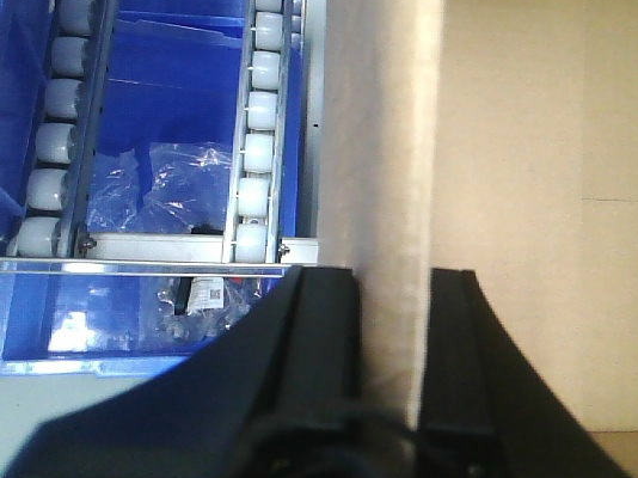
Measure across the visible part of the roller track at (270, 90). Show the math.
Real span ≈ 3.7 cm
Endpoints: (240, 87), (287, 92)
Span in pixels = √((287 - 240)² + (92 - 87)²) = 47 px
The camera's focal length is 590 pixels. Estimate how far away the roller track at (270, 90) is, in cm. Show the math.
Depth = focal length × real span / span in pixels = 590 × 3.7 / 47 = 46.4 cm
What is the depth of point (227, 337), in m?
0.089
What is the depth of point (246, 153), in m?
0.468
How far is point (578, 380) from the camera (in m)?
0.324
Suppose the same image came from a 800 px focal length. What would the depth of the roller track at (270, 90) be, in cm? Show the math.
Depth = focal length × real span / span in pixels = 800 × 3.7 / 47 = 63.0 cm
